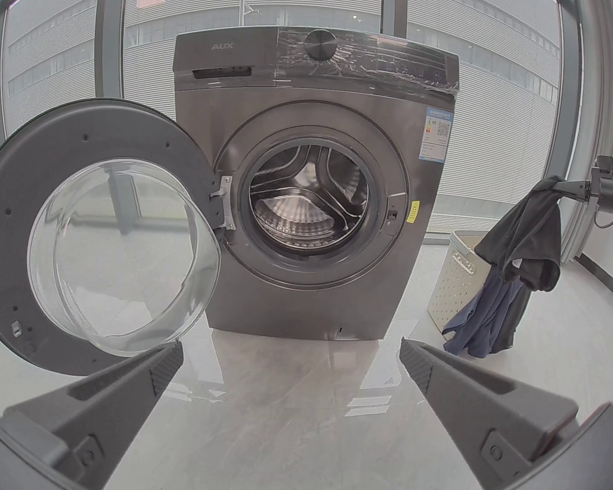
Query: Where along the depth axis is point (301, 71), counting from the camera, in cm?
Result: 35.6 cm from the camera.
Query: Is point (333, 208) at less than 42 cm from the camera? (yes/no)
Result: no
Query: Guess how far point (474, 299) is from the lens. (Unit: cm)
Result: The depth is 60.4 cm.
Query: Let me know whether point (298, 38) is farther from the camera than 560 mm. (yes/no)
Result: no
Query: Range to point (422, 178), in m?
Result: That's 0.472 m.
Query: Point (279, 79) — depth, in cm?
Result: 36.4 cm from the camera.
